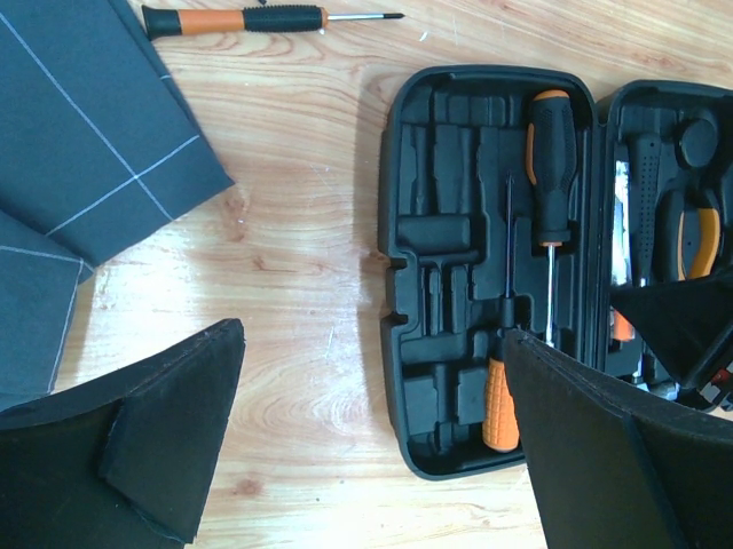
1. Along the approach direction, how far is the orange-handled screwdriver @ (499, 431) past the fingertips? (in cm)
3.3cm.
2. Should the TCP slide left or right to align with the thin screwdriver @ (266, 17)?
Left.
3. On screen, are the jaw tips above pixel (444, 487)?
Yes.
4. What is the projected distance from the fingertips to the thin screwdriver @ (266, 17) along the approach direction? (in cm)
17.6cm.
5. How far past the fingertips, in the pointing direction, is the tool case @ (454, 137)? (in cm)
15.5cm.
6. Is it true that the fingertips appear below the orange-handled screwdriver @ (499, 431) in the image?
No.
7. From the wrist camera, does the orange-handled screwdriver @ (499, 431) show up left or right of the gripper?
Right.
